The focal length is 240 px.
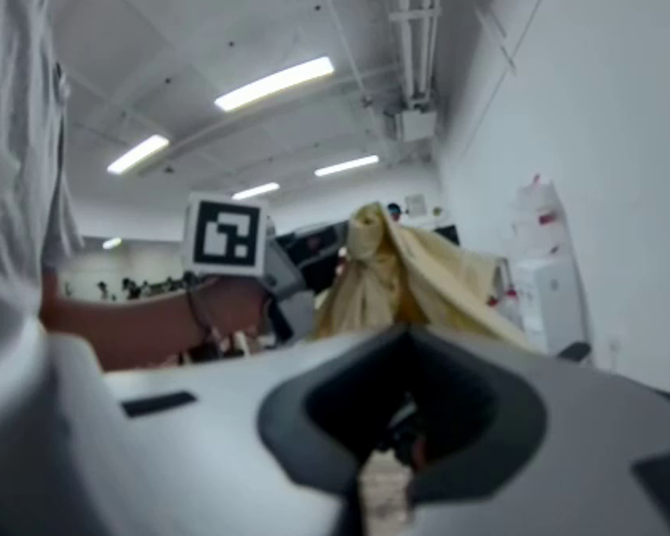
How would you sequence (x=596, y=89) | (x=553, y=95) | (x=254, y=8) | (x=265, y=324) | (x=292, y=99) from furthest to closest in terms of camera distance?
(x=292, y=99) → (x=254, y=8) → (x=553, y=95) → (x=596, y=89) → (x=265, y=324)

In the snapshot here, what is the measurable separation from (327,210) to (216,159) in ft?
8.482

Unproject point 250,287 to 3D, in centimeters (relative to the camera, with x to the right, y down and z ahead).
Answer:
(-8.0, 2.0, 23.8)

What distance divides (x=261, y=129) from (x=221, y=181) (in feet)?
6.763

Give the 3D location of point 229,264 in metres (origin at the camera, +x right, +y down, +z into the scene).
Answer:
(-0.089, -0.001, 0.210)

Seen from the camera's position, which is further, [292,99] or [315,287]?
[292,99]

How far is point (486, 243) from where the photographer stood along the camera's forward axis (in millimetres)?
2577

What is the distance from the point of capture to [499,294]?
98.51 inches

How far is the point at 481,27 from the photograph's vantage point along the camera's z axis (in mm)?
968

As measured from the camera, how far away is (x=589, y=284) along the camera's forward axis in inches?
33.46

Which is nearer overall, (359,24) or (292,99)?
(359,24)

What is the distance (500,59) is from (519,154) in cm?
71.0

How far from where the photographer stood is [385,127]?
3469mm

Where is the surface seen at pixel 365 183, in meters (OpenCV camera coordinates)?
(0.655, -1.930, 5.262)

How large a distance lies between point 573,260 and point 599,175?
22.08 inches

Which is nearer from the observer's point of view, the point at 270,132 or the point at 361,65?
the point at 361,65

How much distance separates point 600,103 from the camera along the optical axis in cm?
40.5

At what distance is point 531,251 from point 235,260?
149.6 cm

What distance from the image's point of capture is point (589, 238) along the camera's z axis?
764 mm

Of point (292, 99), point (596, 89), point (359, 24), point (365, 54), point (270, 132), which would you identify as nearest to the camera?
point (596, 89)

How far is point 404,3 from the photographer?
951 mm

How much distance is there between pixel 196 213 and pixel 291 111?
355.6 cm

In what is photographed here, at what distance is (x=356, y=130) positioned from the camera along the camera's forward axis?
3.974 meters
